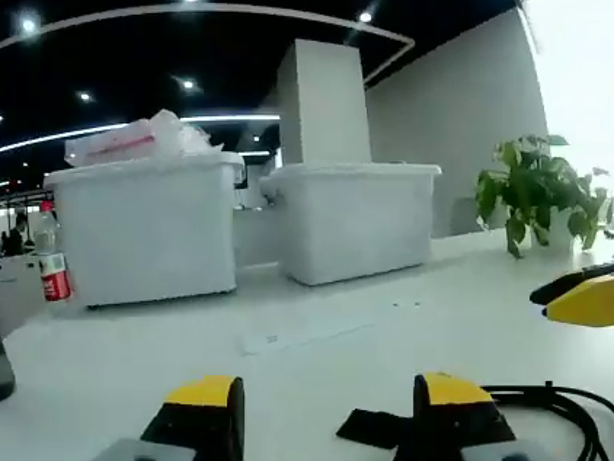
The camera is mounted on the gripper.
1. What's the range from the camera to the white desktop seen at (335, 311)? (in centimeters) Just the number.
46.5
2. Is the short black Velcro strap seen at (371, 426) or is the potted plant seen at (539, 195) the farther one from the camera?
potted plant
3. Quick sanity check: pixel (118, 163) more than 110 centimeters out from the camera? Reply YES or NO.
NO
4. Is pixel (499, 361) or pixel (211, 128) the nearer one?
pixel (499, 361)
5. Which is further off, pixel (429, 227) or pixel (498, 31)?
pixel (498, 31)
